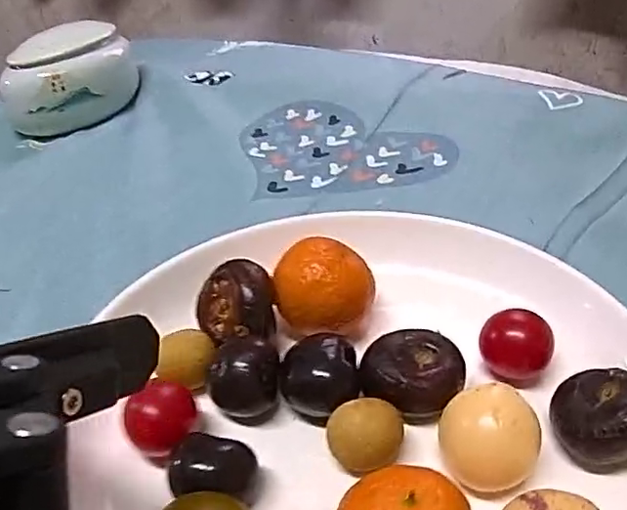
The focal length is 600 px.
Prompt: Where along the depth axis is the surface at (355, 342), counting from the camera? A rough figure will do.
Response: Approximately 27 centimeters.

Prompt: Would you say the surface at (343, 122) or the surface at (262, 381) is farther from the camera?
Response: The surface at (343, 122).

Prompt: Work out which of the surface at (321, 449) and the surface at (120, 183) is closer to the camera.
Response: The surface at (321, 449).

Prompt: What distance is there between the surface at (355, 342) and the surface at (615, 120)? A rough figure will do.
Response: Approximately 37 centimeters.

Prompt: Which is the more faraway one, the surface at (610, 452) or the surface at (615, 120)?
Response: The surface at (615, 120).

